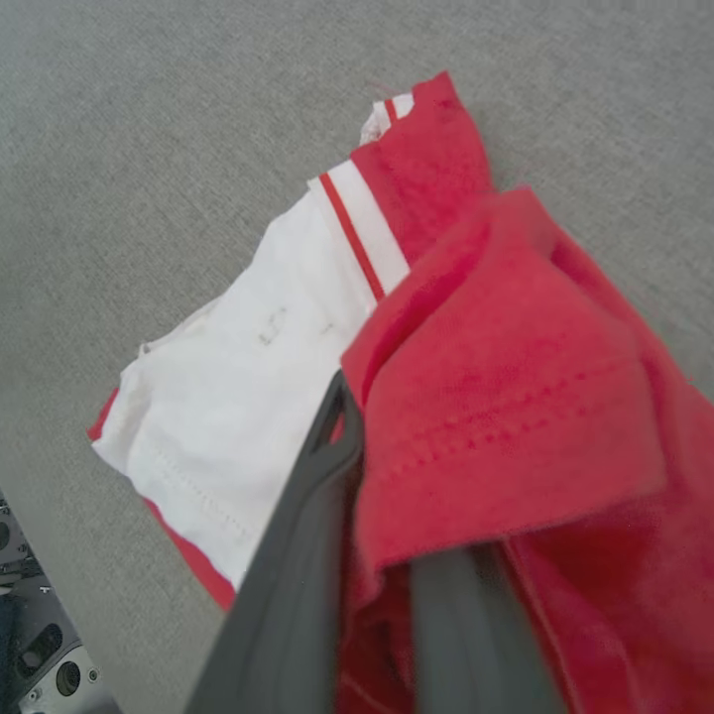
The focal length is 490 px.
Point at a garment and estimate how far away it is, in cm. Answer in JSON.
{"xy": [198, 429], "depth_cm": 16.3}
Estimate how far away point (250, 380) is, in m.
0.16
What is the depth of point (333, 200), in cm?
16.7
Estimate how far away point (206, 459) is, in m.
0.16
